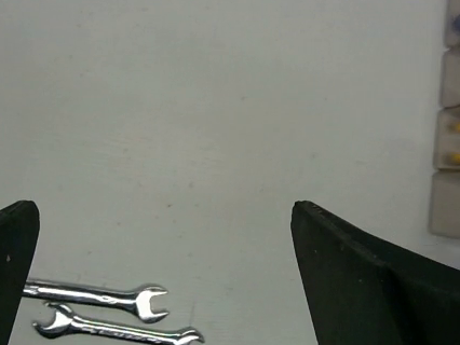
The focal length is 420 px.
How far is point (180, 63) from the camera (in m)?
0.406
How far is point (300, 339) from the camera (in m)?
0.437
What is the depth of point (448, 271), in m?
0.085
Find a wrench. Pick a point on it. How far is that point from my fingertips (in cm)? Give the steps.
Where the fingertips would meet: at (163, 210), depth ≈ 14.9 cm
Wrench: at (67, 322), depth ≈ 36.0 cm
Forward = object depth - fingertip depth = 36.0 - 14.9 = 21.1 cm
Right of the fingertips ≈ -9.1 cm
Down from the fingertips ≈ 12.0 cm
Distance = √(forward² + right² + down²) = √(21.1² + (-9.1)² + 12.0²) = 25.9 cm
